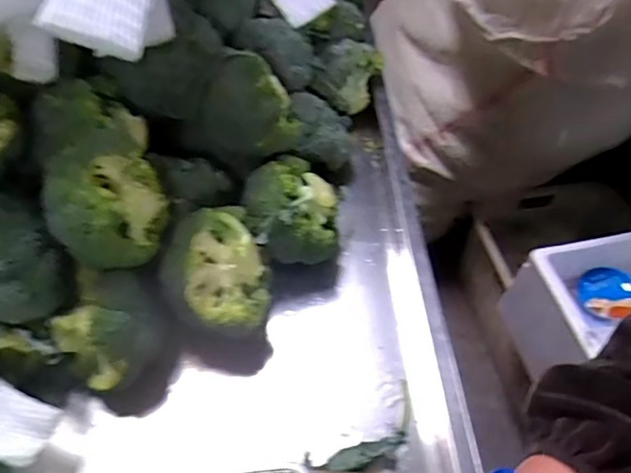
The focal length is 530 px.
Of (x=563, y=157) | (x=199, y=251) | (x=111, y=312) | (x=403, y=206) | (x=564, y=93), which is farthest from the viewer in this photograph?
(x=563, y=157)

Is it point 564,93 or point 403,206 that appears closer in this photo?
point 403,206

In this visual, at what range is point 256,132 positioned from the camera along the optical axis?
0.57 meters

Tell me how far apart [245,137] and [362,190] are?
0.20 m

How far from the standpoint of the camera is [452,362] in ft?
1.76

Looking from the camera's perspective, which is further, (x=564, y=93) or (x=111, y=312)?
(x=564, y=93)

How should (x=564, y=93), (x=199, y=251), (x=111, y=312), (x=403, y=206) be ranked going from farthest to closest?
(x=564, y=93) > (x=403, y=206) > (x=199, y=251) > (x=111, y=312)

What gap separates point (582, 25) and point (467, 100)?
32.5 centimetres

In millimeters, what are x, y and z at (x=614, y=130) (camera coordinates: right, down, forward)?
(552, -196, 985)

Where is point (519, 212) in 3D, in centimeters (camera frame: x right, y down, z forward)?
(54.2, -6.3, 141.6)

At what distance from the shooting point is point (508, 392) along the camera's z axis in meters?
1.38

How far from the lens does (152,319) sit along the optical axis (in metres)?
0.49

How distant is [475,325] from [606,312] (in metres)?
0.49

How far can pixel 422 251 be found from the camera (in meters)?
0.62

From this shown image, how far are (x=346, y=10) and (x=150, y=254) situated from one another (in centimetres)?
52.4

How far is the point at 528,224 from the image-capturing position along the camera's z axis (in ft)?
4.81

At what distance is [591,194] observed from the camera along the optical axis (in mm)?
1454

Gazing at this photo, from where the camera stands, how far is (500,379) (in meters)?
1.39

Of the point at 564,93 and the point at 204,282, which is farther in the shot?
the point at 564,93

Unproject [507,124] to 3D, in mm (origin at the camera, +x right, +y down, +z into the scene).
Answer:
(364, -212, 1007)

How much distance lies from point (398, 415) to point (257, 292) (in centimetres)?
18.8

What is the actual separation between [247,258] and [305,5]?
0.36 m

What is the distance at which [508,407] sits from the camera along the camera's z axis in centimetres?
136.9
